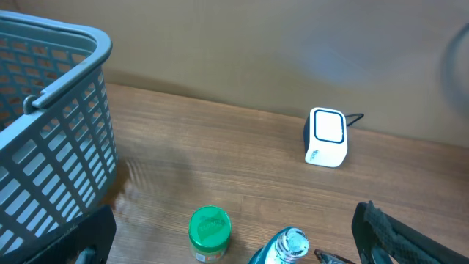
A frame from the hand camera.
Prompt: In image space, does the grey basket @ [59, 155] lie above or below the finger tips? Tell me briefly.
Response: In the 2D image, the grey basket @ [59, 155] is above the finger tips.

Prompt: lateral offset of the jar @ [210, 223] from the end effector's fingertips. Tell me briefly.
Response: Just about 1.5in to the left.

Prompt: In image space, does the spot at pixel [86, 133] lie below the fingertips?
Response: No.

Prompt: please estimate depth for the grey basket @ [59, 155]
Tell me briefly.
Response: 11.7in or so.

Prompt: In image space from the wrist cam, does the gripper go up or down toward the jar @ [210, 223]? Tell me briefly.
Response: Direction: down.

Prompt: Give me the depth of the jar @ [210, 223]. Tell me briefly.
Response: It's roughly 14.4in from the lens.

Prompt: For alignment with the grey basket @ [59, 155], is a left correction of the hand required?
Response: Yes

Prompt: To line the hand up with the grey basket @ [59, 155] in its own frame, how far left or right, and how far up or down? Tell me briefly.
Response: You'd move 8.7in to the left and 3.3in down.

